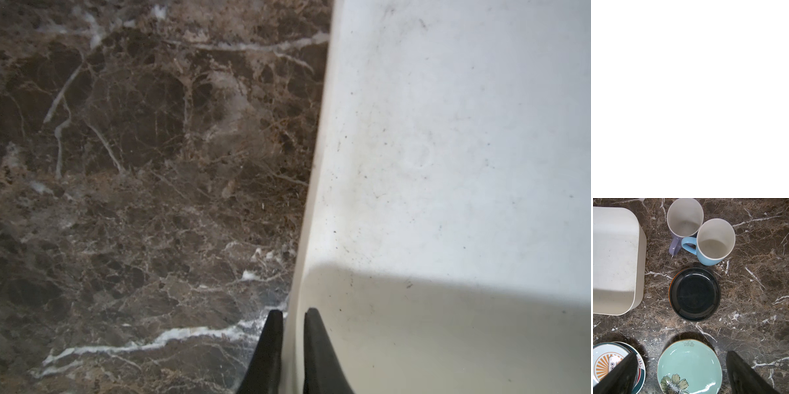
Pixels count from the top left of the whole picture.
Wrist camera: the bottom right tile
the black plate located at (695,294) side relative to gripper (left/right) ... right
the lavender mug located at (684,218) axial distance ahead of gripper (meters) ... 0.31
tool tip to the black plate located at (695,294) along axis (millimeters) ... 242
